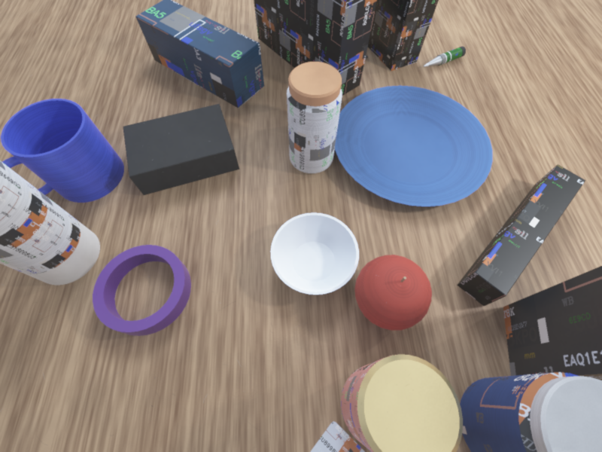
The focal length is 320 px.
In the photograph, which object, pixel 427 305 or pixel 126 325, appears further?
pixel 126 325

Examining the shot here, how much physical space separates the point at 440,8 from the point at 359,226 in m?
0.540

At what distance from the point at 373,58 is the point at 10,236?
1.889 ft

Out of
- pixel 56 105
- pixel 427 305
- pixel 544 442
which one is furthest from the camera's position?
pixel 56 105

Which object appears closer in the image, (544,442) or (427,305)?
(544,442)

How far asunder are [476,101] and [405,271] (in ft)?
1.232

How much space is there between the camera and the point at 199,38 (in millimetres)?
473

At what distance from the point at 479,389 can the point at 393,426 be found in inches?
5.18

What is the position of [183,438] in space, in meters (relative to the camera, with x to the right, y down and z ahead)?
(-0.114, 0.204, 0.306)

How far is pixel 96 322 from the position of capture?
14.01 inches

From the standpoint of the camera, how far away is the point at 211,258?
392 millimetres

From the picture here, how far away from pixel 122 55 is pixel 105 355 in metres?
0.515

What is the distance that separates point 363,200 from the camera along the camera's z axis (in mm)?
431

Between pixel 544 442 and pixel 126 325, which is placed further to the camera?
pixel 126 325

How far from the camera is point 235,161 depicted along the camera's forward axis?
0.437 m

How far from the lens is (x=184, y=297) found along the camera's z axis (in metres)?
0.356

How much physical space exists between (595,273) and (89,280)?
501 millimetres

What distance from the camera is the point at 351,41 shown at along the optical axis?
1.455 feet

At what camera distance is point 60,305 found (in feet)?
1.195

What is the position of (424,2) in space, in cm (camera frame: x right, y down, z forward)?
(18.2, -32.9, 46.8)

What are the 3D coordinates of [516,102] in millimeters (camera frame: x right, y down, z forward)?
(354, -203, 521)

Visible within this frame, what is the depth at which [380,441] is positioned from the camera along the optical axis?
0.213 metres

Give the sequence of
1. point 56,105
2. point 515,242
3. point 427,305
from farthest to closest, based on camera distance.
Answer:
point 56,105, point 515,242, point 427,305
